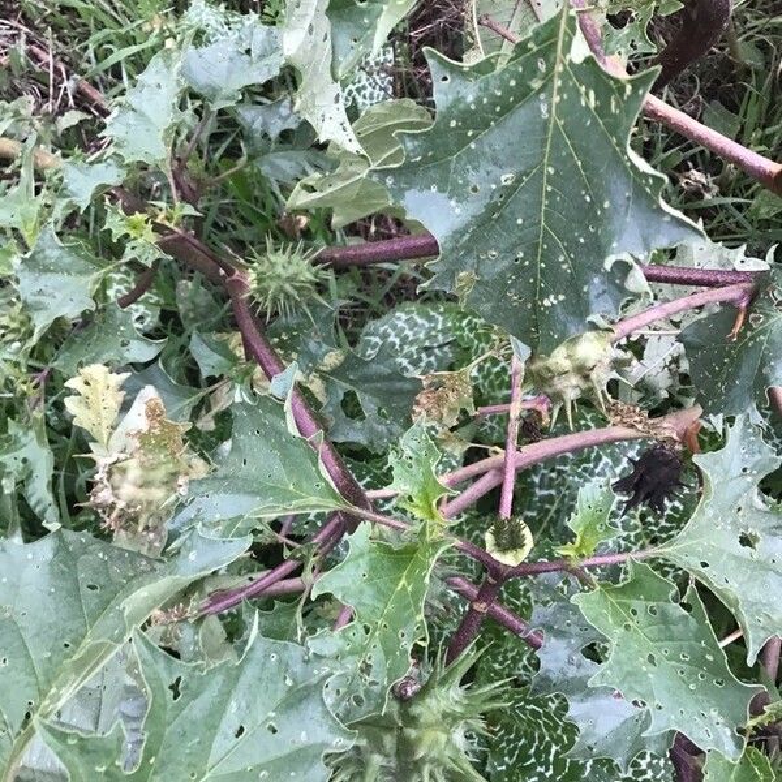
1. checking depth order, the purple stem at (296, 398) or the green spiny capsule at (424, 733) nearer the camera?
It looks like the green spiny capsule is nearer.
